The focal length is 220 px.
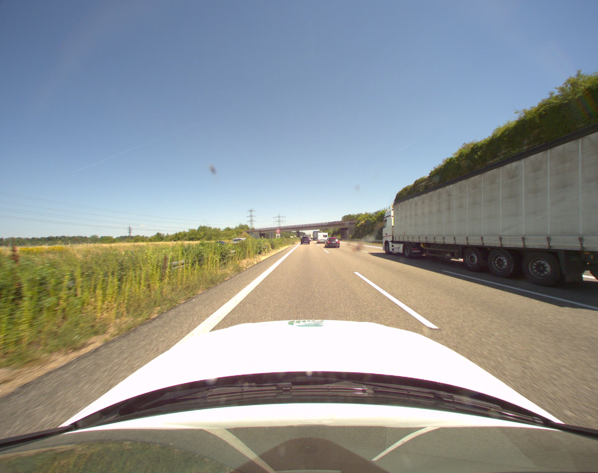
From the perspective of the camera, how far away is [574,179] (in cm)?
560

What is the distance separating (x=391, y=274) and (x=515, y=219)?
13.9 ft

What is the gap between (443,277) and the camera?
7985 millimetres

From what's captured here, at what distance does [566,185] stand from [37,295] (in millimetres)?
11353

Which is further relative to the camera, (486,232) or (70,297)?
(486,232)

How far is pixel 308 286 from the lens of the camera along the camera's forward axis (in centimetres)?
686

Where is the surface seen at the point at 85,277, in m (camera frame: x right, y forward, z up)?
(-4.37, 4.49, -0.83)

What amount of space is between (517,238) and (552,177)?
77.1 inches

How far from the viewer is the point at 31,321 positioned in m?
3.31

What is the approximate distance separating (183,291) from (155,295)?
2.28 feet

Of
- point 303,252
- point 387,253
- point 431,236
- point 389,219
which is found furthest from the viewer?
point 303,252

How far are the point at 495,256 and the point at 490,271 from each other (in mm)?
608

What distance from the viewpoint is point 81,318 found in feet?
11.5

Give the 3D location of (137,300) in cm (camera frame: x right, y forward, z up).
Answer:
(-356, 482, -139)

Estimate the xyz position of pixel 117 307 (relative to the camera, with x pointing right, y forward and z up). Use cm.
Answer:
(-363, 437, -139)

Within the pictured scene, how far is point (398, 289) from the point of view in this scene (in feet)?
20.7

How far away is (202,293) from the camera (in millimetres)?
6189

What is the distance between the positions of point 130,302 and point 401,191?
56.8m

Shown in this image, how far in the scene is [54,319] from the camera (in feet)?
11.4

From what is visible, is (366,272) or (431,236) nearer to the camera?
(366,272)

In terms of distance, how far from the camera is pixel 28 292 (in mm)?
3317

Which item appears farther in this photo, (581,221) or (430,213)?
(430,213)

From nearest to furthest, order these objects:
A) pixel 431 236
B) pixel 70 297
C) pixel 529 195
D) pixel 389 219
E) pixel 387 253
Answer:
1. pixel 70 297
2. pixel 529 195
3. pixel 431 236
4. pixel 389 219
5. pixel 387 253
